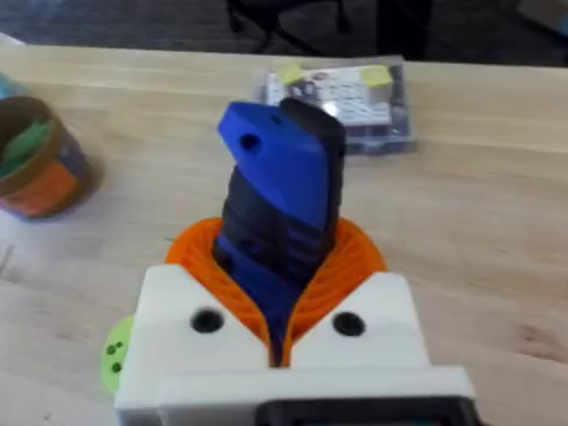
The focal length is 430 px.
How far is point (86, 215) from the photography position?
21.48 inches

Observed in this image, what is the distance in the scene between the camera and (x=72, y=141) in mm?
533

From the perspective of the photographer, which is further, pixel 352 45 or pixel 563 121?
pixel 352 45

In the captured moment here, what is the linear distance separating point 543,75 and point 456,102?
0.415ft

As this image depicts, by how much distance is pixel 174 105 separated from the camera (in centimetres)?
64.2

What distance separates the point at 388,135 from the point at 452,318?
0.225 m

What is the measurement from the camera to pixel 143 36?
7.038 feet

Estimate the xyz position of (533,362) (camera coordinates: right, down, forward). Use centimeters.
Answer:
(22.5, 13.6, 40.4)

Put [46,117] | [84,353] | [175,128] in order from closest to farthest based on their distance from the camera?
[84,353]
[46,117]
[175,128]

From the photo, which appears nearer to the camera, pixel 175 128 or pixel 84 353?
pixel 84 353

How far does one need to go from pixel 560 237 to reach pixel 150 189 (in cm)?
47.6

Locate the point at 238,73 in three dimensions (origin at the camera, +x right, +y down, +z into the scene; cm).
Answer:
(-7.1, -21.6, 66.7)

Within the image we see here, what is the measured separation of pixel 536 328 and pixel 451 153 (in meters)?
0.222

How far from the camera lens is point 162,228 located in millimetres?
523

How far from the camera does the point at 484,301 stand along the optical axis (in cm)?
43.9

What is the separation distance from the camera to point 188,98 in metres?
0.647

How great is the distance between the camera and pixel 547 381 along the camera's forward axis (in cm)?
39.6

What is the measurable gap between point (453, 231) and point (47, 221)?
0.495 meters

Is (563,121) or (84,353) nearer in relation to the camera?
(84,353)

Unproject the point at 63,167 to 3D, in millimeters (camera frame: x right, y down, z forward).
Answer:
(-269, -56, 514)

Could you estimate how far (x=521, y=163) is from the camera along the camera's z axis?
0.523 meters

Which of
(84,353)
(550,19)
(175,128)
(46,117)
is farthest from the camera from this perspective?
(550,19)

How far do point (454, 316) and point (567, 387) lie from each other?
0.104 meters
